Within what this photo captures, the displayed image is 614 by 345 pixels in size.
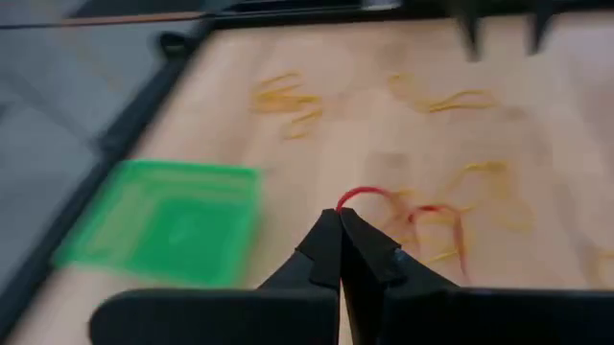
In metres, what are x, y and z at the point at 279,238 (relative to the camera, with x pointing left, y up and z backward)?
(0.029, -0.061, -0.303)

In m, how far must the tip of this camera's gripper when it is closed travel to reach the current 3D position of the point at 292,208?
0.213

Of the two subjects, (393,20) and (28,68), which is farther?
(28,68)

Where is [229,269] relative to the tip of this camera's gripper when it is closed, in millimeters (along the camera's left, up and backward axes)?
(75, -57, -141)

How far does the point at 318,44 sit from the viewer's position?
48.7cm

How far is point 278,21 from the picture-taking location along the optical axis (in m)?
0.543

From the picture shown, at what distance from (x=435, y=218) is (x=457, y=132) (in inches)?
4.50

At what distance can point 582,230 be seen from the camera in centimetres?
26.3

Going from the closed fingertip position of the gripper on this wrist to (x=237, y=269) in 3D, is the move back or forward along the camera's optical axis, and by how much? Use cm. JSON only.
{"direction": "forward", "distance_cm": 16.7}

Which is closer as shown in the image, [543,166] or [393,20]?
[543,166]

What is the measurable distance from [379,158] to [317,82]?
0.522ft

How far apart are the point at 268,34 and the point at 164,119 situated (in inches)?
9.08

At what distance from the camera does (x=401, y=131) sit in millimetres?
358

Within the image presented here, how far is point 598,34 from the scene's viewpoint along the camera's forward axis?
0.402 metres

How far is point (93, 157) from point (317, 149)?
1762 millimetres

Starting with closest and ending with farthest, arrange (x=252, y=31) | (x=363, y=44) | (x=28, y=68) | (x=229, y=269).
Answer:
(x=229, y=269) → (x=363, y=44) → (x=252, y=31) → (x=28, y=68)

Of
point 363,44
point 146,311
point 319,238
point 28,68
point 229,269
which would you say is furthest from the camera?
point 28,68

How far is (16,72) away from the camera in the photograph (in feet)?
7.786

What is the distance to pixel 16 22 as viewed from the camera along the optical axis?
2.762 meters

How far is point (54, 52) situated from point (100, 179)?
295.1 cm

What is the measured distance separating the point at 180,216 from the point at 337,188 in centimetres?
17.0

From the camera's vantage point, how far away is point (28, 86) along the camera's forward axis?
222.5 cm

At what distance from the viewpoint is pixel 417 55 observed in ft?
1.426

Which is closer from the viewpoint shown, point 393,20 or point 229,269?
point 229,269

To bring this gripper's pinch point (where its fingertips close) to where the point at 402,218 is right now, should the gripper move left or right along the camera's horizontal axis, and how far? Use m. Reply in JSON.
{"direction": "right", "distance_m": 0.078}

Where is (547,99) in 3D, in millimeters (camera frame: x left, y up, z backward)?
(-272, 88, -353)

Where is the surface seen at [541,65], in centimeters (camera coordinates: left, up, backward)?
(-29.0, 13.8, -38.5)
